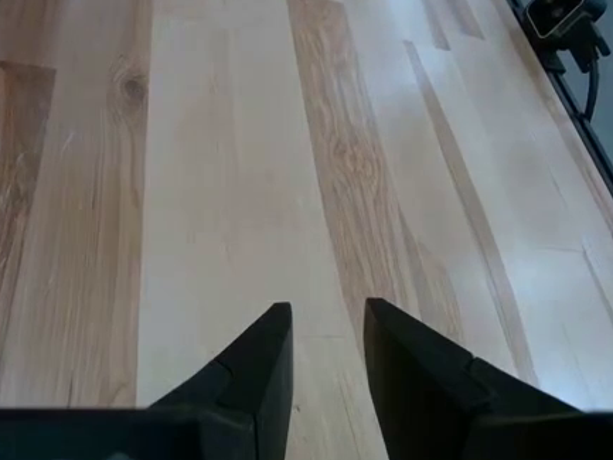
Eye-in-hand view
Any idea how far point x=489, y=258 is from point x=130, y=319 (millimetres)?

approx 195 mm

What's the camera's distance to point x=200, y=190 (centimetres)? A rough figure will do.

Depth: 22 cm.

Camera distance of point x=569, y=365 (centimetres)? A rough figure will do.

25 cm or so.

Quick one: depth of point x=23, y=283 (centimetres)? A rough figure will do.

The camera is 17 cm from point x=23, y=283.

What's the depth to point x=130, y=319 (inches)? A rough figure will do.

About 7 in.

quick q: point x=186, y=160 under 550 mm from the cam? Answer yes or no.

Yes

